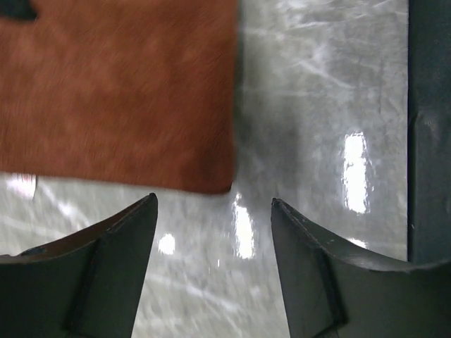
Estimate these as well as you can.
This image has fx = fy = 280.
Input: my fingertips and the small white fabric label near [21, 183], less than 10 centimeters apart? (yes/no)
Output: No.
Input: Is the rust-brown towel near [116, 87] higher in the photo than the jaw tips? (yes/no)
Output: Yes.
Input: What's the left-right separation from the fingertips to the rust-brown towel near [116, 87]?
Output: 7.3 centimeters left.
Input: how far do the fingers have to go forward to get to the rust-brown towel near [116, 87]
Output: 8.9 centimeters.
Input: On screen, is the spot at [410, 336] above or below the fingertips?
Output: Below.
